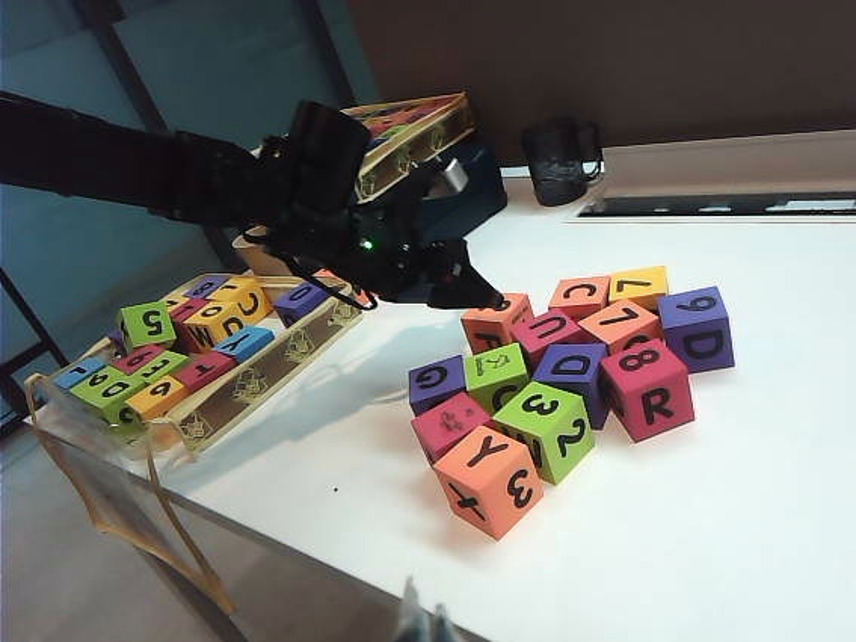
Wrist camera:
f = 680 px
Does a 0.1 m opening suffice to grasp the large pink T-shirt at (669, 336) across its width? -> No large pink T-shirt in view
i wonder if the letter blocks at (541, 390) is wider than 0.2 m -> No
